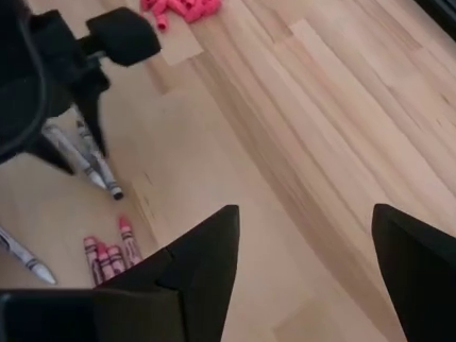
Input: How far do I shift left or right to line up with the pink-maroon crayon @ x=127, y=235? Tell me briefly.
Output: About 14.0 cm to the left.
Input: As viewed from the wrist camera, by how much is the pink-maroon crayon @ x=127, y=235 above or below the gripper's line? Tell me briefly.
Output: Around 11.0 cm down, I think.
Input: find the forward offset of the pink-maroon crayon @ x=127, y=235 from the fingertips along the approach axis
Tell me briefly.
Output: It's 15.7 cm.
